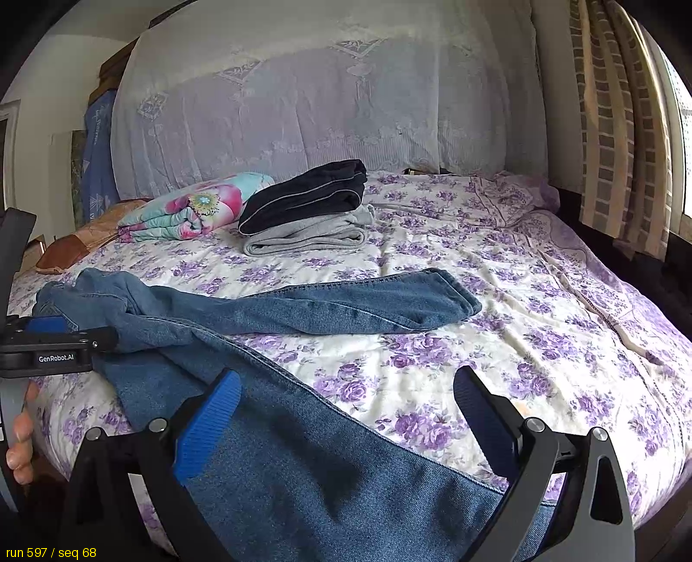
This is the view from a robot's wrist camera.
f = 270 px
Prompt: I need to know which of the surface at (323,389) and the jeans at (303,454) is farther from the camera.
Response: I'd go with the surface at (323,389).

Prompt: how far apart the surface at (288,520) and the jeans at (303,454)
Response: ~4 centimetres

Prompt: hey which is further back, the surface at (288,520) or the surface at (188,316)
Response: The surface at (188,316) lies farther out.

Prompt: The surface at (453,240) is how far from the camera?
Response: I'd estimate 56 centimetres.

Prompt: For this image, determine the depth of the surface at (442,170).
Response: The camera is 77 centimetres from the surface at (442,170).

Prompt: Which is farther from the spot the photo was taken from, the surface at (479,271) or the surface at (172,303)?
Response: It's the surface at (479,271).

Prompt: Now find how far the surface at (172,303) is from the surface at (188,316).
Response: approx 5 centimetres

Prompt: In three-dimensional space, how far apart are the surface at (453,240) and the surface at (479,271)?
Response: Roughly 18 centimetres in a straight line.

